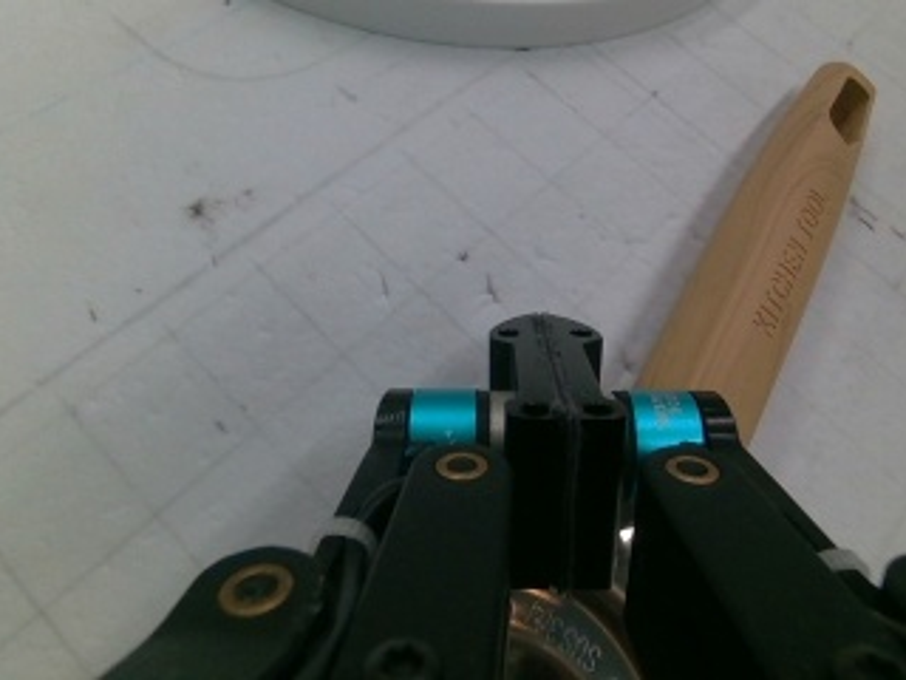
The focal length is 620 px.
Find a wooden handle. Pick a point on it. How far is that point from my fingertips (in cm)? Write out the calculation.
Where the fingertips would meet: at (533, 380), depth ≈ 11.4 cm
Wooden handle: at (726, 338), depth ≈ 10.5 cm
Ahead = object depth - fingertip depth = 10.5 - 11.4 = -0.9 cm
Right of the fingertips ≈ 3.2 cm
Down from the fingertips ≈ -0.8 cm
Distance = sqrt(ahead^2 + right^2 + down^2) = sqrt((-0.9)^2 + 3.2^2 + (-0.8)^2) = 3.4 cm
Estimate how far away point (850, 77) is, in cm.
14.4
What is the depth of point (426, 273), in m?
0.12
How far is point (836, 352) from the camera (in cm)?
12.7
